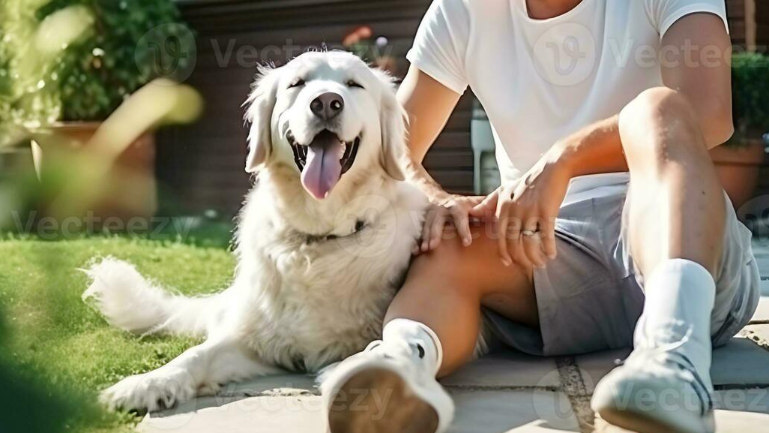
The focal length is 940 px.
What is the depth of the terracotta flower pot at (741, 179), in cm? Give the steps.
Edges: (737, 143), (737, 210)
Physical size ≈ 32.9 cm
Size in pixels = 210 − 143 = 67 px
Distance = focal length × physical size ÷ size in pixels = 940 × 32.9 ÷ 67 = 461.6 cm
